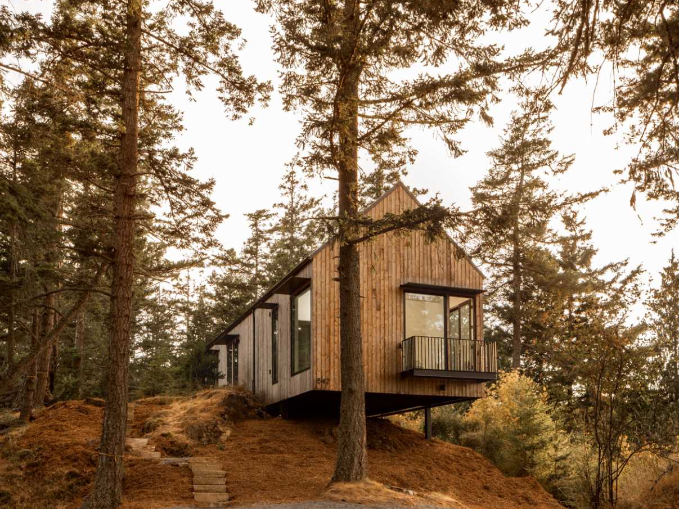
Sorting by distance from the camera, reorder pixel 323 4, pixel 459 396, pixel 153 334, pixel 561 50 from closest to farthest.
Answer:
pixel 561 50 → pixel 323 4 → pixel 459 396 → pixel 153 334

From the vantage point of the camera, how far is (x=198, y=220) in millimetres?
13716

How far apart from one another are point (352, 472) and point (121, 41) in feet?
28.6

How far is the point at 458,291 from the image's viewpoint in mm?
18324

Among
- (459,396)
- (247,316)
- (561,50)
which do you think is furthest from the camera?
(247,316)

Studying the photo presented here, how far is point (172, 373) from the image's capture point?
28.9 metres

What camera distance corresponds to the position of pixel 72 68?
41.4ft

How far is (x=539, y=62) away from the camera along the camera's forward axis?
6.39m

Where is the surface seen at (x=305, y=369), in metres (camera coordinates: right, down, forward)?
(-0.84, 2.86, 17.09)

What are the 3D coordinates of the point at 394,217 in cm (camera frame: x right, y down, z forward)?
(94, -62, 1186)

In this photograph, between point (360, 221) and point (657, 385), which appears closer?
point (657, 385)

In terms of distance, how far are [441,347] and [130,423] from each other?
27.4 ft

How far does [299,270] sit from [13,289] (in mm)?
6849

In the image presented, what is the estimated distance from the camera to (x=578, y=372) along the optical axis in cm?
537

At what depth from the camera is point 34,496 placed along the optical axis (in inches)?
496

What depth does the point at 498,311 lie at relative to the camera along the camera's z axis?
31.8 meters

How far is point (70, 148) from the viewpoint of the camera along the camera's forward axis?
14.2 m

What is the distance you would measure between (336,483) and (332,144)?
604 cm

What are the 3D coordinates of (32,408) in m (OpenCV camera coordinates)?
(-8.59, 4.29, 19.06)

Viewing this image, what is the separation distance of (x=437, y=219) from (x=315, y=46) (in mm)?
3570

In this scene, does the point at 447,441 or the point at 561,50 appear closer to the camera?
the point at 561,50

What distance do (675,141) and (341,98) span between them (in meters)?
4.94
